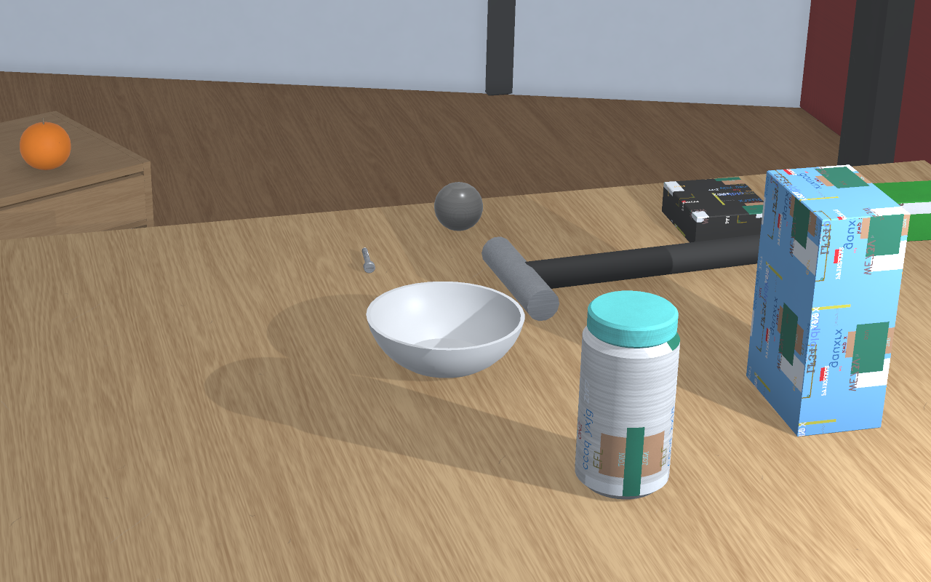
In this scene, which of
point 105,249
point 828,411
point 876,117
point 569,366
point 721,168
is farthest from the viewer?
point 721,168

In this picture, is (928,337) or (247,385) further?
(928,337)

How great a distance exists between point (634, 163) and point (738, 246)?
2.891 metres

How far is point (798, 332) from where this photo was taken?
1.223 meters

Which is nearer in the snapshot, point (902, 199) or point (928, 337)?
point (928, 337)

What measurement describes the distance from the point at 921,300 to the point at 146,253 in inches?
25.41

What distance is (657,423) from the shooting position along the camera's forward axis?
1.136 meters

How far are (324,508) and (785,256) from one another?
36.5cm

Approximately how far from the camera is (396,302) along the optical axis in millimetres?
1354

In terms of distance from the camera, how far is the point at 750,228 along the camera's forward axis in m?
1.542

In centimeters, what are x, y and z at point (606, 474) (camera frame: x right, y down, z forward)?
(9.1, 11.9, 114.9)

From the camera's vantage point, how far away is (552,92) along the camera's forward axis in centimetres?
480.6

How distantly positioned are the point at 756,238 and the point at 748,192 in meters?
0.095

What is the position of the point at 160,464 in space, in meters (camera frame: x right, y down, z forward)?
(-0.204, 0.116, 1.188)

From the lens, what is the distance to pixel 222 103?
4.696 metres

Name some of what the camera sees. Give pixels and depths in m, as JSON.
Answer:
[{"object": "bowl", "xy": [445, 327], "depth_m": 1.364}, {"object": "box", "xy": [713, 208], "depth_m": 1.545}]

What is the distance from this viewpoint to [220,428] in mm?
1233

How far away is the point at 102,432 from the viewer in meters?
1.225
